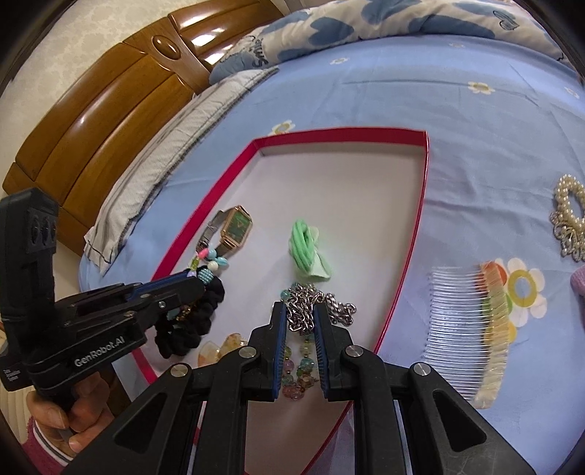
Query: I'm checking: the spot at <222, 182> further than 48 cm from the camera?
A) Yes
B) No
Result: B
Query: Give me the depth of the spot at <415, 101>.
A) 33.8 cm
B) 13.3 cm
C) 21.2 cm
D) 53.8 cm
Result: C
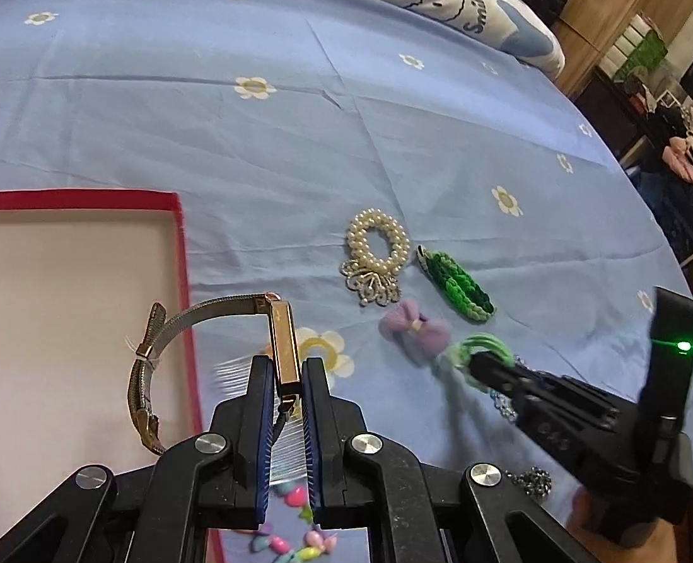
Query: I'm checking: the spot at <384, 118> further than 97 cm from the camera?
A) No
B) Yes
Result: A
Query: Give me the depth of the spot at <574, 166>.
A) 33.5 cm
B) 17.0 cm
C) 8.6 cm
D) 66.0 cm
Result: D
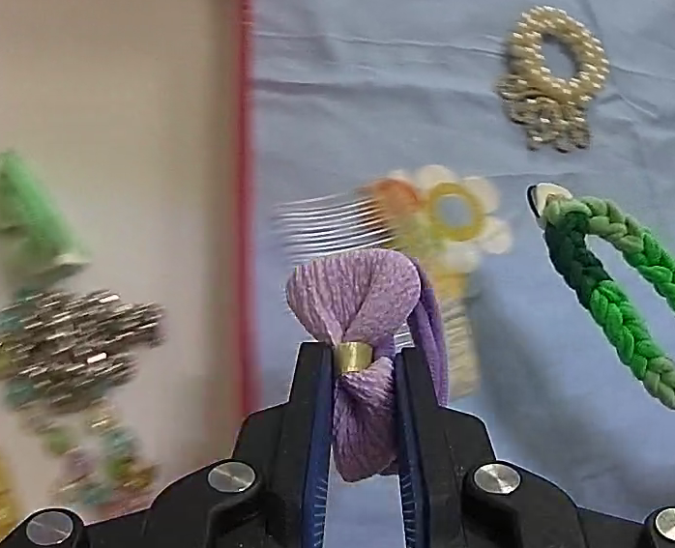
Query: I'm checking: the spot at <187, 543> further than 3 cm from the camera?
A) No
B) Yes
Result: B
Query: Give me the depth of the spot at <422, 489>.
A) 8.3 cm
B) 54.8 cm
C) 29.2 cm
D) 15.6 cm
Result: A
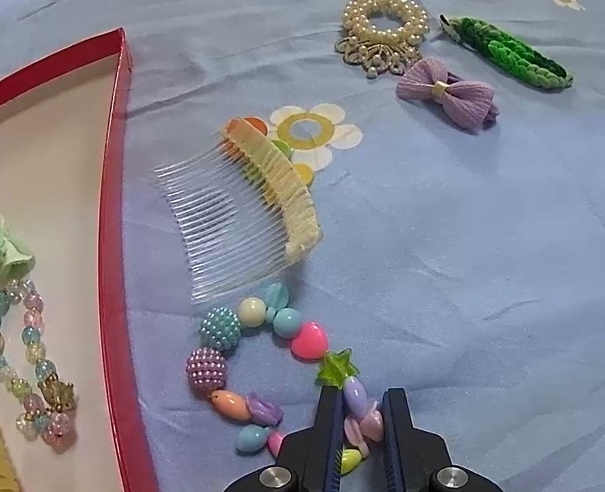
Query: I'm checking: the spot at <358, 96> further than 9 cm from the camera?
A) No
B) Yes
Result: B
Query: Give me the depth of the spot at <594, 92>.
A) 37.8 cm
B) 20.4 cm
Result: B
